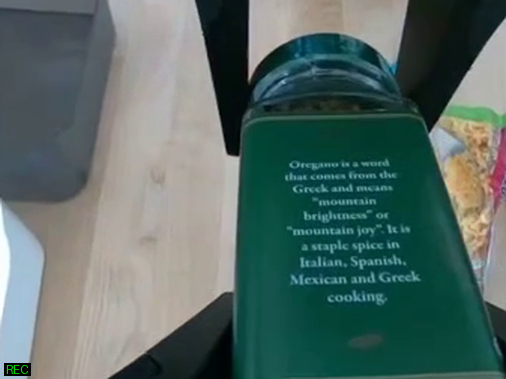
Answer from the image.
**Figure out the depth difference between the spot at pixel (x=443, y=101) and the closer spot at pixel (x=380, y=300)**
5.5cm

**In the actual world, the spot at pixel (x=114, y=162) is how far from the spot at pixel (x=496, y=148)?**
28.4cm

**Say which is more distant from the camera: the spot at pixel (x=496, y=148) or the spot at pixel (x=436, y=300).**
The spot at pixel (x=496, y=148)

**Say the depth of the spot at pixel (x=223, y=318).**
9.0cm

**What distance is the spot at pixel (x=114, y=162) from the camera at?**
39.5cm

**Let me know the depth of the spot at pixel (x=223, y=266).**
36.0cm

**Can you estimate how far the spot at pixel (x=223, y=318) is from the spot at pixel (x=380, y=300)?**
3.0cm

